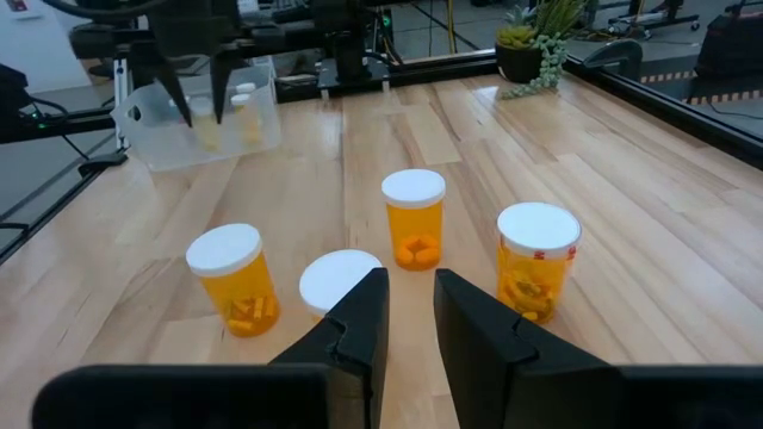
How wide should I open the fingers to get around the round white cap at column 411, row 186? Tell me briefly. I'd estimate 4.4 centimetres.
Depth of the round white cap at column 411, row 186 from the viewer? Tell me briefly. It's 27.2 centimetres away.
